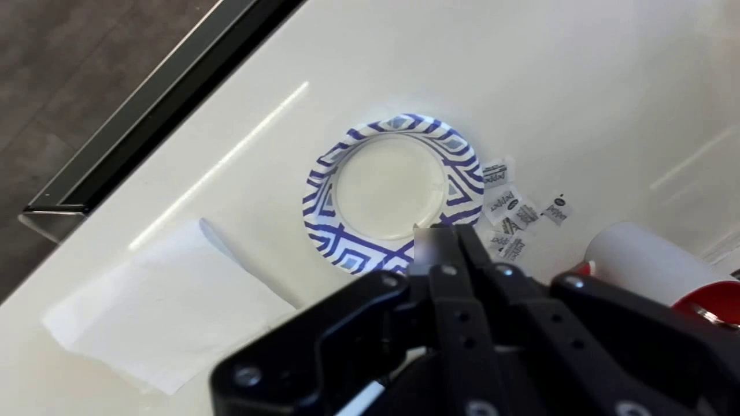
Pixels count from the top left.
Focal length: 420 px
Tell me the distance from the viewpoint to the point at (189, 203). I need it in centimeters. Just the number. 35.1
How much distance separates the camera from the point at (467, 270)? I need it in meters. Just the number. 0.130
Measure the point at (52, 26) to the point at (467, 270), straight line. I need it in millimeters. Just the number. 1214
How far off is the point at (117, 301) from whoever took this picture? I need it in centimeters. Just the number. 36.7
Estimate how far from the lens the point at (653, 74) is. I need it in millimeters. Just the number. 362
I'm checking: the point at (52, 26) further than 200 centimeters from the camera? no
